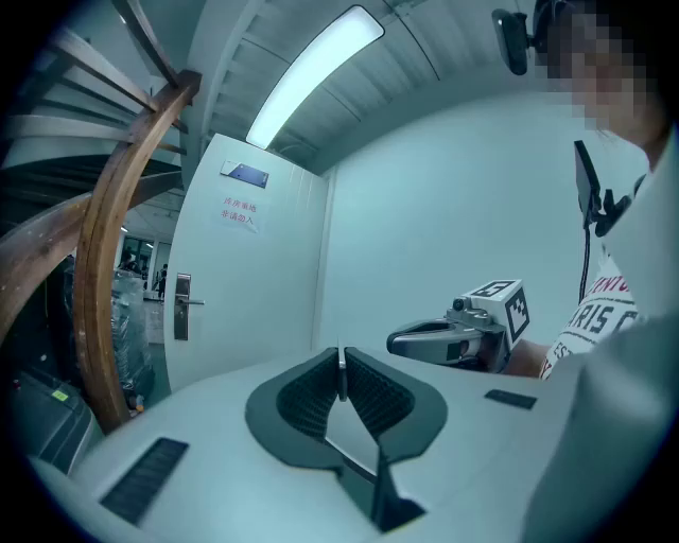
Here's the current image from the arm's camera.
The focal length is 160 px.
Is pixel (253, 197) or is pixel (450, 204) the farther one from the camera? Pixel (253, 197)
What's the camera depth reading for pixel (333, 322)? Approx. 37.5 inches
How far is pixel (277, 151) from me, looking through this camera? Approx. 47.6 inches
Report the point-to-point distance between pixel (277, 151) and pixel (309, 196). Approx. 27.1 inches
